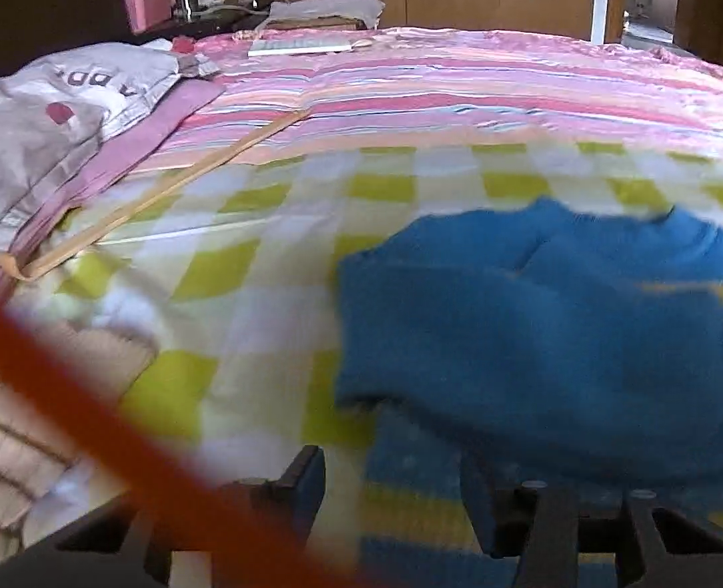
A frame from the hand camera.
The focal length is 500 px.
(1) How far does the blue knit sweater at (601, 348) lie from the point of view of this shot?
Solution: 22.0 cm
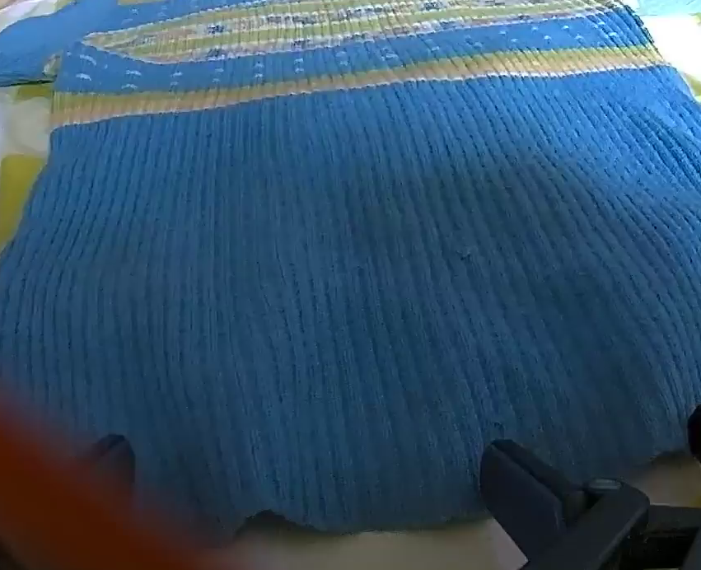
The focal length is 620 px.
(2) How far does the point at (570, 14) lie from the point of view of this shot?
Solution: 33.1 cm
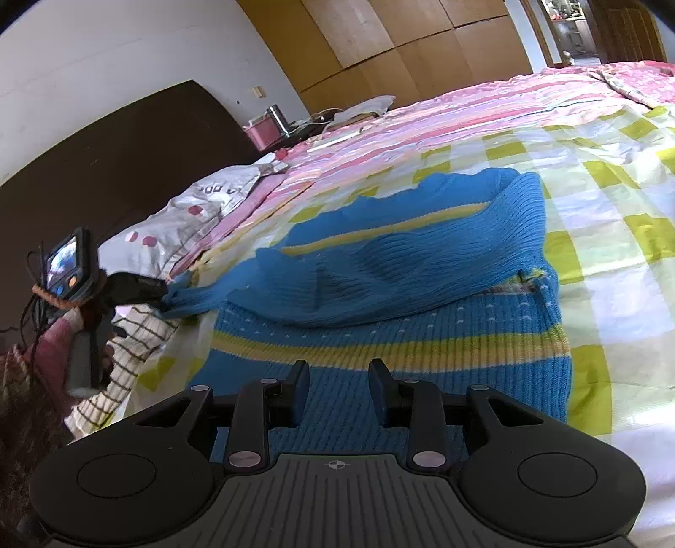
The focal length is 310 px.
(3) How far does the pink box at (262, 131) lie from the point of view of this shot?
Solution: 147.8 cm
